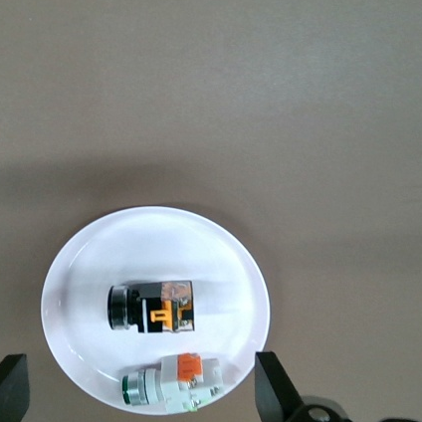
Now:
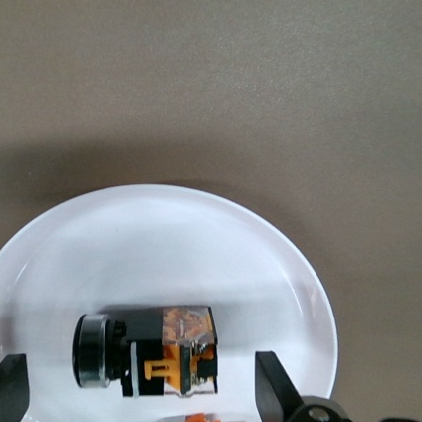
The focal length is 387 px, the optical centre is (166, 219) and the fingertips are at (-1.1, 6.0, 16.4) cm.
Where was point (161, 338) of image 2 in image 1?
[160, 296]
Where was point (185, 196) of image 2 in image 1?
[176, 213]
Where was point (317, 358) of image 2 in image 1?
[258, 314]
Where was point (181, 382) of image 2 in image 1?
[172, 323]
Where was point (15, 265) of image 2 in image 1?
[71, 255]
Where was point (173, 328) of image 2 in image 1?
[167, 292]
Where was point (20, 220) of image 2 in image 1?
[72, 228]
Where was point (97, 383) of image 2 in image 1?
[122, 327]
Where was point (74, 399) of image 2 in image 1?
[107, 338]
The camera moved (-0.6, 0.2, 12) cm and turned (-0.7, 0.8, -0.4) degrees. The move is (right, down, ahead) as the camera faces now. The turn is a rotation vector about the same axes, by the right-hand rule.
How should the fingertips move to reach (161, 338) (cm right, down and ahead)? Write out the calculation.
Match in image 1: (160, 296)
Lens distortion: small
Without the rotation = (160, 296) rotated by (0.7, -0.8, 0.4) degrees = (154, 291)
Disparity in y = 291 - 338 = -47 px
Pixels from centre = 291 - 219 = 72 px
Depth = (focal length * move down - pixels from centre * move ahead) / disparity = (387 * 0.2 - 72 * 12) / (-47) = (77.4 - 864) / (-47) = -786.6 / (-47) = 16.7 cm
Right of the camera = (x - centre x) * depth / focal length = (161 - 166) * 16.7 / 387 = -0.2 cm
Down from the camera = (y - centre y) * depth / focal length = (338 - 219) * 16.7 / 387 = 5.1 cm
Offset = (right, down, depth) - fingertips = (-0.2, 5.1, 16.7) - (-1.1, 6.0, 16.4) = (0.9, -0.9, 0.3) cm
Between the fingers? yes
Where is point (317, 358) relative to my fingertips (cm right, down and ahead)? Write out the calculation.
Match in image 1: (258, 314)
Lens distortion: small
Without the rotation = (258, 314) rotated by (0.7, -0.8, 0.4) degrees = (251, 309)
Disparity in x = 251 - 317 = -66 px
Pixels from centre = 251 - 166 = 85 px
Depth = (focal length * move right - pixels from centre * move ahead) / disparity = (387 * (-0.6) - 85 * 12) / (-66) = (-232.2 - 1020) / (-66) = -1252.2 / (-66) = 19.0 cm
Right of the camera: about 7.5 cm
Down from the camera: about 6.9 cm
Offset = (right, down, depth) - fingertips = (7.5, 6.9, 19.0) - (-1.1, 6.0, 16.4) = (8.6, 0.9, 2.6) cm
Between the fingers? no
